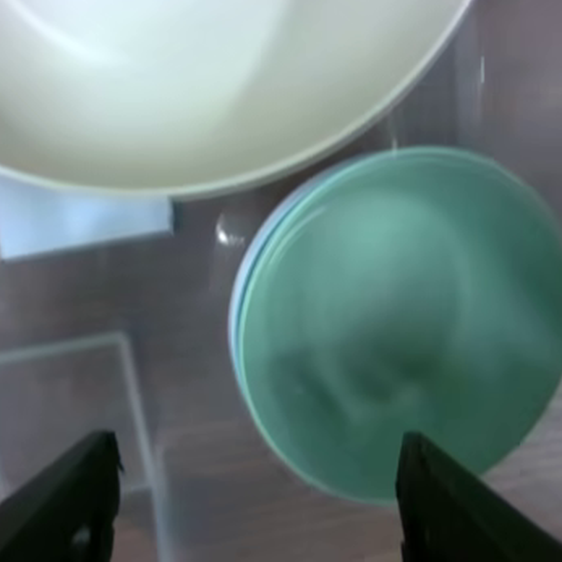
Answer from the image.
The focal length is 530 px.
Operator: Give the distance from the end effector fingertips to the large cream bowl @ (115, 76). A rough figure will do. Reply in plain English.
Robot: The distance separating the large cream bowl @ (115, 76) from the fingertips is 146 mm.
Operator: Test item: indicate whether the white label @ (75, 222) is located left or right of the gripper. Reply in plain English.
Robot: To line up with the white label @ (75, 222), the gripper must shift left.
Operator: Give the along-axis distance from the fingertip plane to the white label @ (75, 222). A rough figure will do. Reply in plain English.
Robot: The white label @ (75, 222) lies ahead of the gripper tips, along the gripper axis, by 130 mm.
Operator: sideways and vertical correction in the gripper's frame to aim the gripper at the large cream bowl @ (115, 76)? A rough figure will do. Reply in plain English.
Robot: The alignment correction needed for the large cream bowl @ (115, 76) in the tool frame is 51 mm left and 52 mm up.
